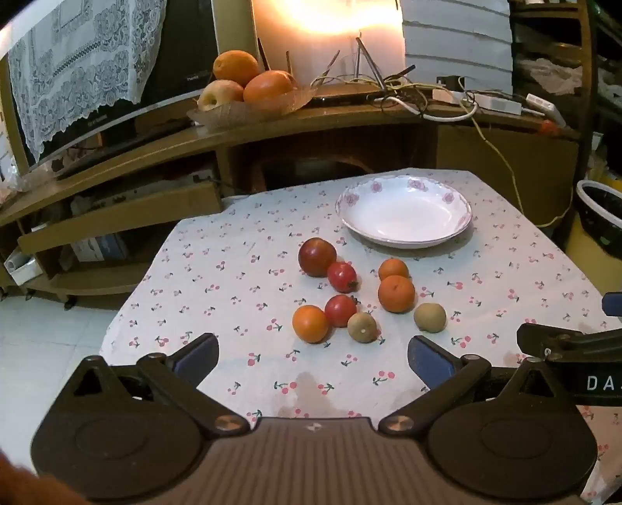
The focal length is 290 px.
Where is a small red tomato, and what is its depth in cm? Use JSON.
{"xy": [342, 276], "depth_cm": 28.2}
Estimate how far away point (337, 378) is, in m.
0.217
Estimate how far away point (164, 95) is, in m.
0.527
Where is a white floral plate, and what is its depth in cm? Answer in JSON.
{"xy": [393, 211], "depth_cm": 38.7}
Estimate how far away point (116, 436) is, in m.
0.043
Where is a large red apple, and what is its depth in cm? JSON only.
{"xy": [316, 255], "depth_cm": 29.8}
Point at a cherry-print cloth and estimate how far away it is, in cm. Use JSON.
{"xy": [225, 274], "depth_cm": 33.6}
